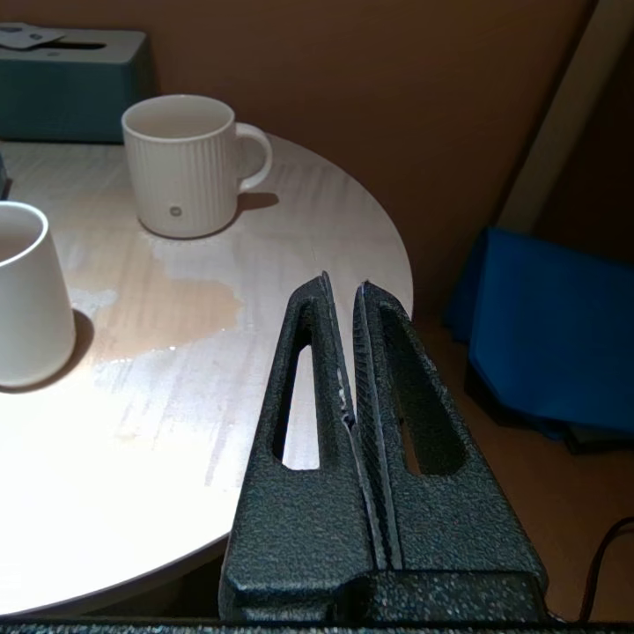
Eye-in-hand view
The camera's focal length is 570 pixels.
the ribbed cup @ (x=190, y=164)_width ... 132 mm.
